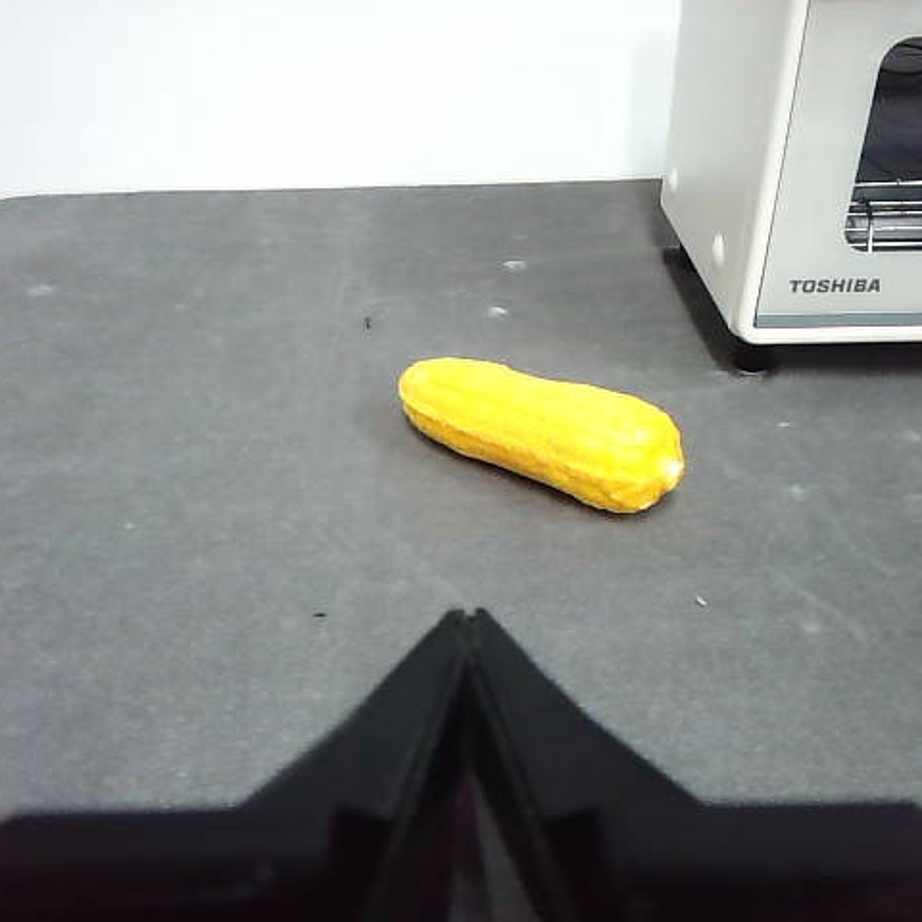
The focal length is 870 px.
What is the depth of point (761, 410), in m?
0.413
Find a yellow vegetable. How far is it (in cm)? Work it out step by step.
Position in the image: (586, 440)
Opposite edges: (525, 475), (556, 382)
Size in pixels = √((556 - 525)² + (475 - 382)²) = 98 px
Physical size ≈ 4.0 cm
Depth = focal length × physical size / size in pixels = 870 × 4.0 / 98 = 35.5 cm
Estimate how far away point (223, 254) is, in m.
0.603
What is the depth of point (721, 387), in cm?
43.2
